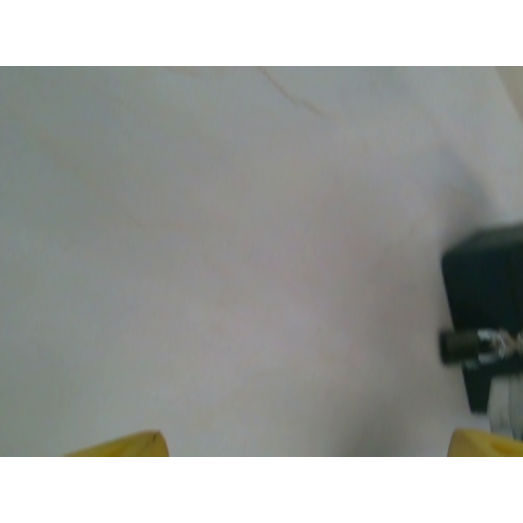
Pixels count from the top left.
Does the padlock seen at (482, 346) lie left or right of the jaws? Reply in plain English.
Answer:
Measured against the claw, the padlock seen at (482, 346) lies right.
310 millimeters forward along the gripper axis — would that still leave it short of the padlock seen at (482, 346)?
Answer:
No.
